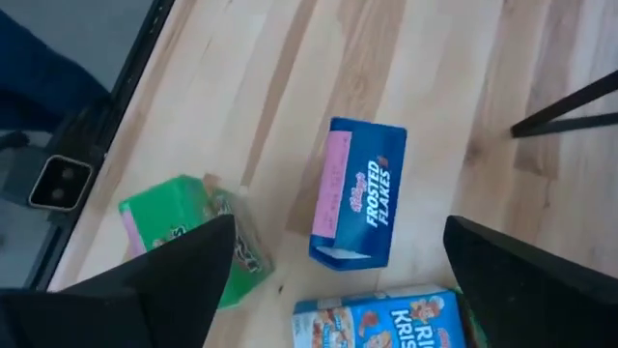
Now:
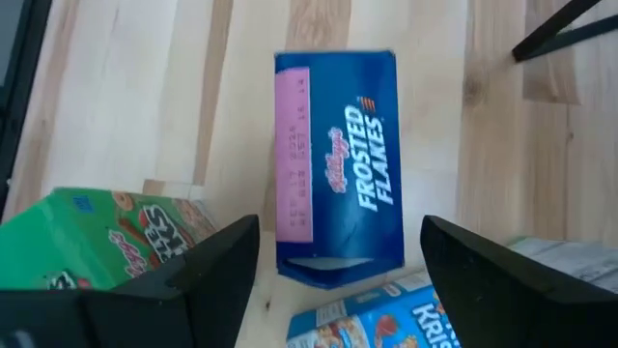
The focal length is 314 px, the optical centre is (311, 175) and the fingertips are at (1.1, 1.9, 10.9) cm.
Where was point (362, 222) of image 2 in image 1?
[366, 232]
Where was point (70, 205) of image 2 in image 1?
[190, 187]
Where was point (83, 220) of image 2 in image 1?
[193, 198]
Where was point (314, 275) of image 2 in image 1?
[329, 260]
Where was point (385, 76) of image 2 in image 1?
[398, 145]
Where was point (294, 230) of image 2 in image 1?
[324, 229]
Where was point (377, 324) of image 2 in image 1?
[363, 316]
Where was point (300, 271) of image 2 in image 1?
[322, 255]
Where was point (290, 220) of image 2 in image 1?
[322, 223]
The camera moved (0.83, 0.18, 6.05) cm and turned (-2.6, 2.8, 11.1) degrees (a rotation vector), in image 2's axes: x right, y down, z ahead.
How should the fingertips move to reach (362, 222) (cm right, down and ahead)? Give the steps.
In image 1: (366, 232)
Lens distortion: small
With the camera's turn undone = (366, 232) rotated by (2.6, -2.8, -11.1) degrees = (359, 207)
Parallax in y = 207 - 222 = -15 px
Pixels from centre = 207 - 175 = 32 px
Depth = (focal length * move down - pixels from centre * move ahead) / parallax = (314 * 0.18 - 32 * 6.05) / (-15) = (56.52 - 193.6) / (-15) = -137.08 / (-15) = 9.1 cm
Right of the camera = (x - centre x) * depth / focal length = (362 - 311) * 9.1 / 314 = 1.5 cm
Down from the camera = (y - centre y) * depth / focal length = (222 - 175) * 9.1 / 314 = 1.4 cm
Offset = (right, down, depth) - fingertips = (1.5, 1.4, 9.1) - (1.1, 1.9, 10.9) = (0.4, -0.5, -1.8) cm
Between the fingers? maybe
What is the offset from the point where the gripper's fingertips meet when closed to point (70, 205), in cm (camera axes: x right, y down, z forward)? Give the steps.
In image 1: (190, 187)
Lens distortion: small
With the camera's turn undone = (190, 187) rotated by (2.6, -2.8, -11.1) degrees = (176, 198)
Parallax in x = 176 - 70 = 106 px
Pixels from centre = 176 - 311 = -135 px
Depth = (focal length * move right - pixels from centre * move ahead) / parallax = (314 * 0.83 - (-135) * 6.05) / 106 = (260.62 - (-816.75)) / 106 = 1077.37 / 106 = 10.2 cm
Right of the camera = (x - centre x) * depth / focal length = (70 - 311) * 10.2 / 314 = -7.8 cm
Down from the camera = (y - centre y) * depth / focal length = (205 - 175) * 10.2 / 314 = 1.0 cm
Offset = (right, down, depth) - fingertips = (-7.8, 1.0, 10.2) - (1.1, 1.9, 10.9) = (-8.9, -0.9, -0.7) cm
Between the fingers? no
